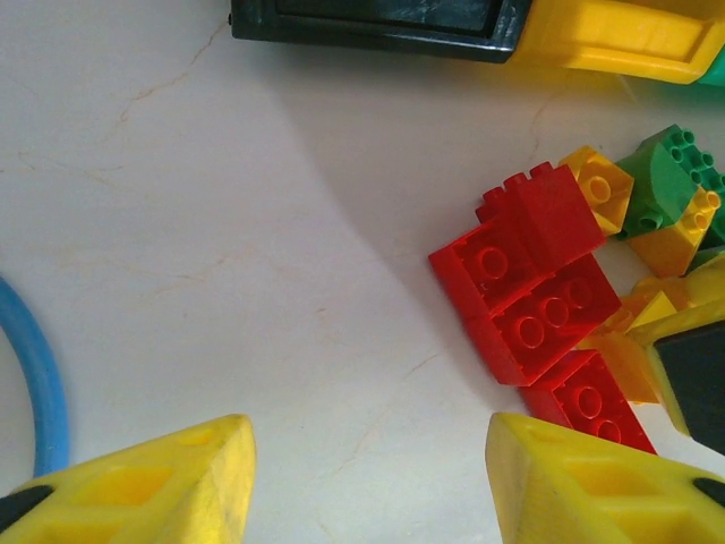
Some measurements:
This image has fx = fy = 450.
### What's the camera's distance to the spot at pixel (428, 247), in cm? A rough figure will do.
20 centimetres

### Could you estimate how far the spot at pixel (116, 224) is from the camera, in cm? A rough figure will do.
16 centimetres

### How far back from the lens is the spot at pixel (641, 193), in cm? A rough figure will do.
21 centimetres

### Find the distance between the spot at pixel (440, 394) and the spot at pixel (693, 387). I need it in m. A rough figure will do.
0.09 metres

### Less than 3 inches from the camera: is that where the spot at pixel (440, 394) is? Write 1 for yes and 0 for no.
0

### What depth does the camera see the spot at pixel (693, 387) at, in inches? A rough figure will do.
5 inches

